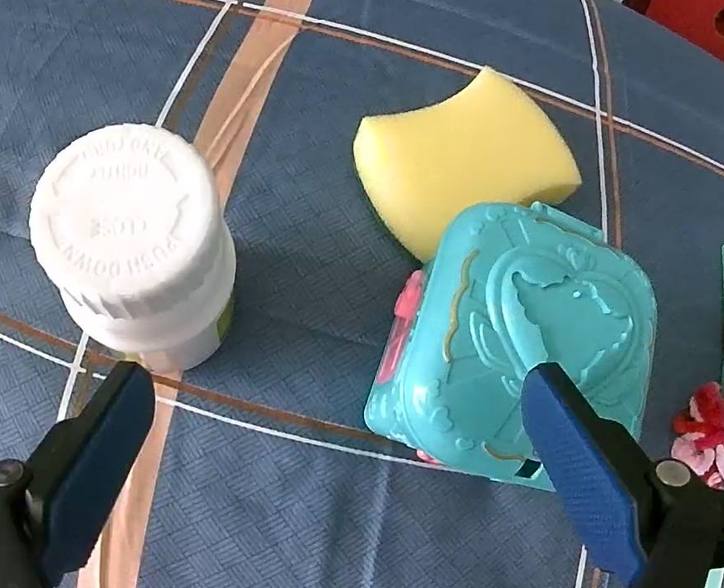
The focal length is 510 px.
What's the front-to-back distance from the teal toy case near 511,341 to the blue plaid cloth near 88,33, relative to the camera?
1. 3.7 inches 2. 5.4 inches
1. 3.7 inches
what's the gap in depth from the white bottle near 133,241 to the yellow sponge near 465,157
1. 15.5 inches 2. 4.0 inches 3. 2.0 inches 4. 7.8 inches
2. 4.0 inches
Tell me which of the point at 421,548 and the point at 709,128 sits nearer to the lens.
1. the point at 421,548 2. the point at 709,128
1. the point at 421,548
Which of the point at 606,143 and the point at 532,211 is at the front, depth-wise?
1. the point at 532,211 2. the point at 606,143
1. the point at 532,211
